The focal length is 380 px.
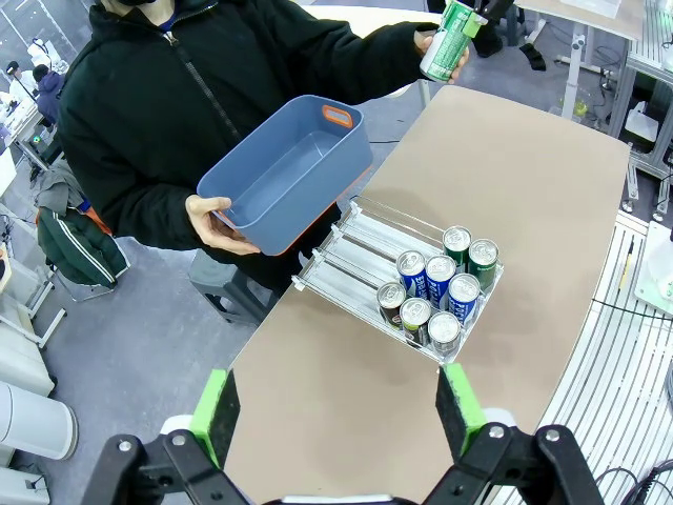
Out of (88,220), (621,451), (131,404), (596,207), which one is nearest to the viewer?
(621,451)

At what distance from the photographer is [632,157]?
158.5 cm

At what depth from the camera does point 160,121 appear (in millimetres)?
617

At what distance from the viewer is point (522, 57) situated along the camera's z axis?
2.39 meters

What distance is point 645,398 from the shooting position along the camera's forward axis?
23.93 inches

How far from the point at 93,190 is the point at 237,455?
23.96 inches

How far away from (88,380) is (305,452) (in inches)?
79.76

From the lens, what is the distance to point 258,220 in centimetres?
53.7

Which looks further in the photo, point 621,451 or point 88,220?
point 88,220

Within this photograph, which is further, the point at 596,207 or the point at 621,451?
the point at 596,207

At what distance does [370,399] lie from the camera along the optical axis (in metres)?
0.68

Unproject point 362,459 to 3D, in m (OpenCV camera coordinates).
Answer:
(0.044, 0.375, 0.626)

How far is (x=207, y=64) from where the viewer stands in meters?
0.62

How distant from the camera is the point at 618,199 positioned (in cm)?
72.4

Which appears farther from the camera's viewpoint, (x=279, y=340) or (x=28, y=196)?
(x=28, y=196)

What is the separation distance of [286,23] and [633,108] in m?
1.97

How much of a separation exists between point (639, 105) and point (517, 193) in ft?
5.07

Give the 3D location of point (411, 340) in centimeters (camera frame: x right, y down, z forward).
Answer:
(13.7, 16.0, 68.8)

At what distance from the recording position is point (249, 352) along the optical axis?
794 mm

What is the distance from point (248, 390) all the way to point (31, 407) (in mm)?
1791

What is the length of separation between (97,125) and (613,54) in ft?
11.27

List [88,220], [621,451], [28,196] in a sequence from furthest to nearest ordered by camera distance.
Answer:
[28,196] > [88,220] > [621,451]

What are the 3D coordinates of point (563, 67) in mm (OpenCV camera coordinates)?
(1679, -1398, 2233)
